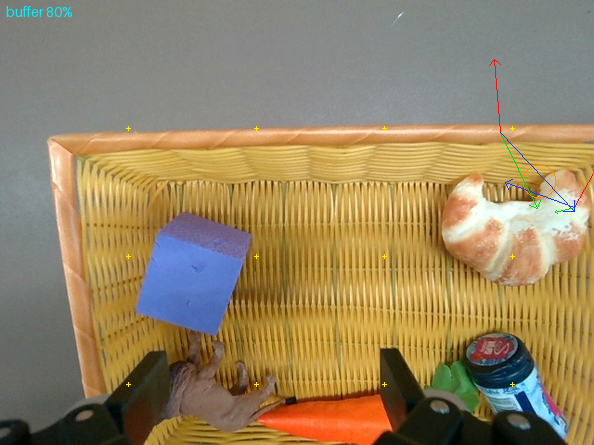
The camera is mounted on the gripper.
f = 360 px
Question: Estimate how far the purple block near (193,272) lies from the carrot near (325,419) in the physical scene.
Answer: 17.4 centimetres

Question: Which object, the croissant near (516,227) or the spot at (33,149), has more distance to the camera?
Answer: The spot at (33,149)

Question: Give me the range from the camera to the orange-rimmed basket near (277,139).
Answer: 22.3 centimetres

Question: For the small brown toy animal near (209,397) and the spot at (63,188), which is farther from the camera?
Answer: The small brown toy animal near (209,397)

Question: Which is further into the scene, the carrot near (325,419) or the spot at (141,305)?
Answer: The carrot near (325,419)

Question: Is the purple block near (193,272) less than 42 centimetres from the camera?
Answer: Yes

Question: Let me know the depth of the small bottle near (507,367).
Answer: 27.0 centimetres

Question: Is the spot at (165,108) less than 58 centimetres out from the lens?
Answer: Yes

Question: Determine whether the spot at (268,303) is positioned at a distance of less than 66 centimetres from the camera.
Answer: Yes

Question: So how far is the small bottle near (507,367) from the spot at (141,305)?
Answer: 27.3 centimetres

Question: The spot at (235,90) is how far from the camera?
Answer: 29.4 centimetres

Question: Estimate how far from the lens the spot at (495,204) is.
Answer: 26.3 centimetres

